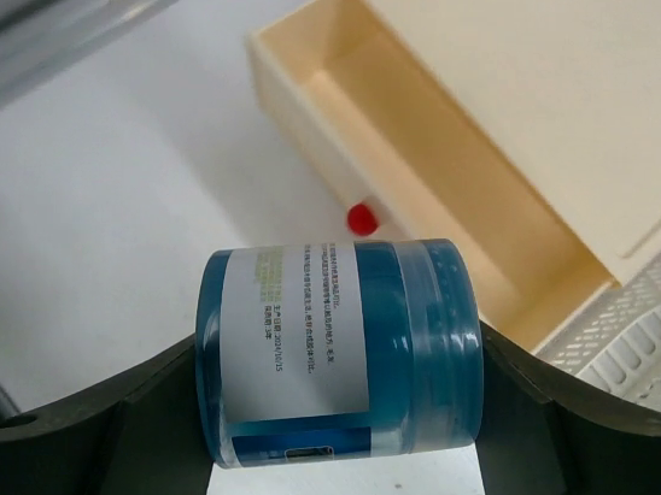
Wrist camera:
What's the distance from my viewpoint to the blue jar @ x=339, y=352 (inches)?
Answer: 4.3
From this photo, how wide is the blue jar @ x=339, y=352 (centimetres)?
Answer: 6.8
